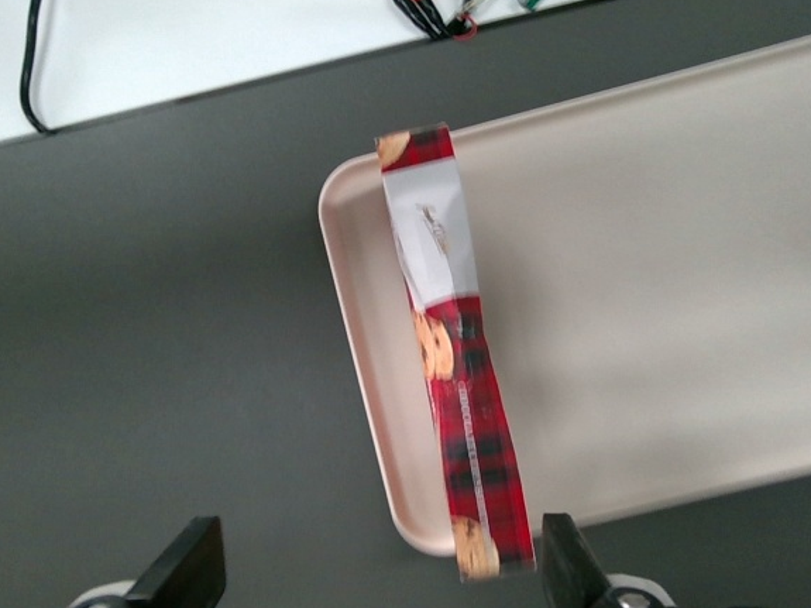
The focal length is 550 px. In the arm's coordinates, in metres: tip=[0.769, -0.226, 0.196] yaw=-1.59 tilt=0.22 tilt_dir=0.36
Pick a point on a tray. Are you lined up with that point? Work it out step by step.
Tray: pixel (667, 306)
Where the gripper would land: (422, 436)
Gap right in the image ≈ 0.153 m
Gap up in the image ≈ 0.080 m
Image right, in the arm's axes = (cos(yaw), sin(yaw)) = (cos(-1.59), sin(-1.59)) = (-0.019, -1.000)
Image up, in the arm's axes = (-sin(yaw), cos(yaw)) = (1.000, -0.019)
Move = gap right × image right + gap up × image up = 0.153 × (-0.019, -1.000) + 0.080 × (1.000, -0.019) = (0.077, -0.155) m
Target = tip + move = (0.769, -0.226) + (0.077, -0.155) = (0.846, -0.381) m
Length of the move = √(0.077² + (-0.155)²) = 0.173 m
Lined up (within 0.02 m)? 0.173 ≥ 0.02, so no
